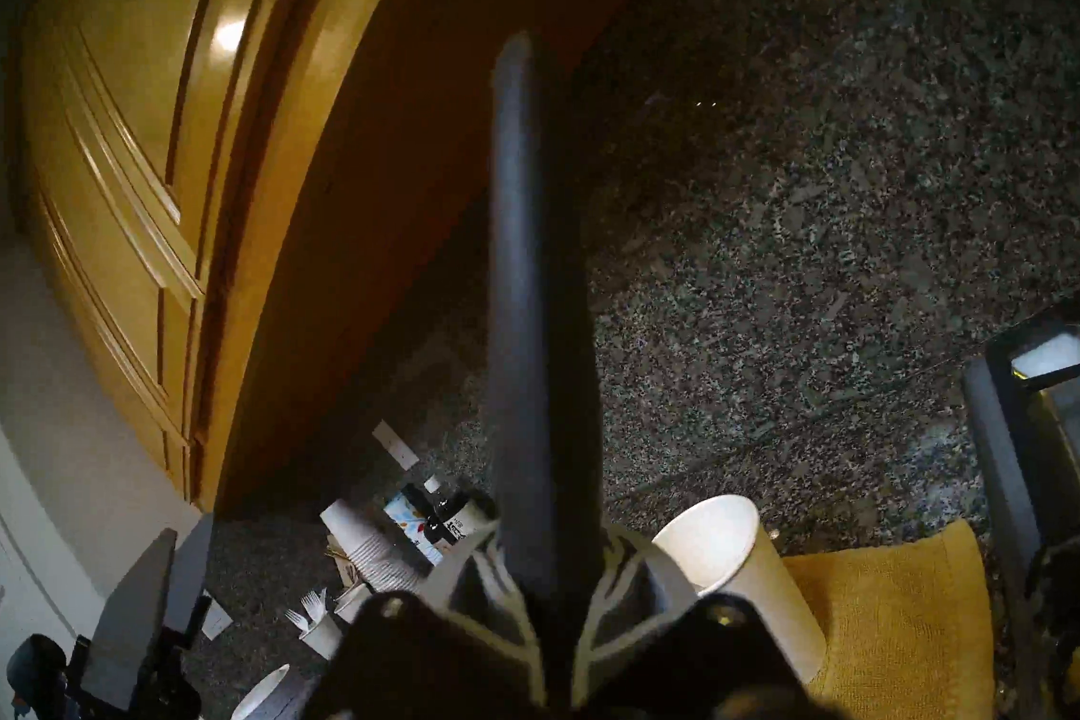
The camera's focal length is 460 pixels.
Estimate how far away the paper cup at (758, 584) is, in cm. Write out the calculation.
Real size ≈ 12.4 cm
Edge pixels: (690, 507), (823, 658)
Size in the image = √((823 - 690)² + (658 - 507)²) = 201 px
Depth = focal length · real size / size in the image = 460 · 12.4 / 201 = 28.4 cm
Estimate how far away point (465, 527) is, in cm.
82.3
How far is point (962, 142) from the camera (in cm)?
31.5
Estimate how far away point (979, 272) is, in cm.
35.4
